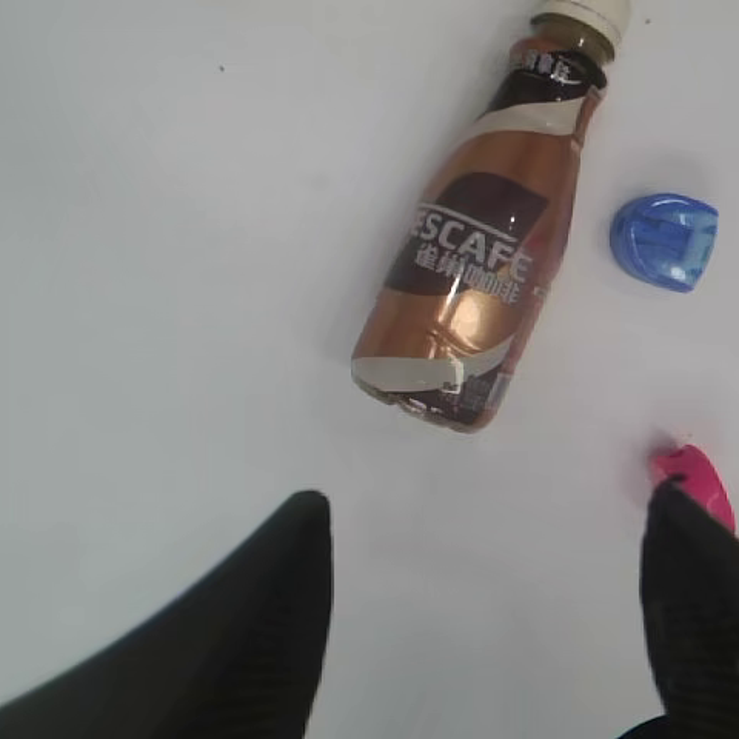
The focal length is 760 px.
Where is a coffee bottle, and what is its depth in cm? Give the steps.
Location: (482, 262)
Edge pixels: (435, 171), (568, 229)
Size in the image = √((568 − 435)² + (229 − 171)²) = 145 px
True size ≈ 5.1 cm
Depth = focal length × true size / size in the image = 760 × 5.1 / 145 = 26.7 cm
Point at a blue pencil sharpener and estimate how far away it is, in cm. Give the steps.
Location: (667, 242)
Edge pixels: (611, 221), (710, 254)
Size in the image = √((710 − 611)² + (254 − 221)²) = 104 px
True size ≈ 4.2 cm
Depth = focal length × true size / size in the image = 760 × 4.2 / 104 = 30.7 cm
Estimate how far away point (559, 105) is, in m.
0.262
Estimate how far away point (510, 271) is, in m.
0.255
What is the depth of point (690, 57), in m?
0.311
